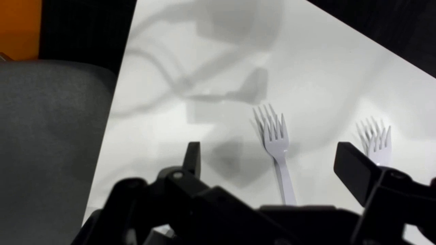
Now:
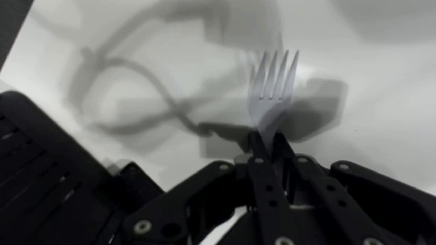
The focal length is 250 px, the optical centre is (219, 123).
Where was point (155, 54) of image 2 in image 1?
[171, 159]
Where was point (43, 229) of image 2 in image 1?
out of view
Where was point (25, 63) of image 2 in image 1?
[100, 192]
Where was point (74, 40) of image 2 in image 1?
[124, 169]
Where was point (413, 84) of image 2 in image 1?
[318, 121]
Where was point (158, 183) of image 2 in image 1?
hidden
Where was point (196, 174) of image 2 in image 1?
on the gripper
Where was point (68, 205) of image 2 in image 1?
out of view
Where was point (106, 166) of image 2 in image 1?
[163, 234]
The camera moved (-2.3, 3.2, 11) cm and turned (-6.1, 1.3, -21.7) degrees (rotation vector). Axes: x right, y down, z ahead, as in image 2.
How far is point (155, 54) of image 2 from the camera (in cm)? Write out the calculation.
In image 1: (171, 159)
Lens distortion: small
Without the rotation = (171, 159) rotated by (6.1, -1.3, 21.7) degrees = (161, 112)
Shift in y = 112 - 54 = 58 px
Pixels from centre = 112 - 123 = -11 px
Depth = (focal length * move down - pixels from centre * move ahead) / shift = (250 * 3.2 - (-11) * 11) / 58 = (800 - (-121)) / 58 = 921 / 58 = 15.9 cm
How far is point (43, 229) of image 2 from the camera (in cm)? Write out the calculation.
In image 1: out of view, so can't triangulate
Depth: about 13.6 cm
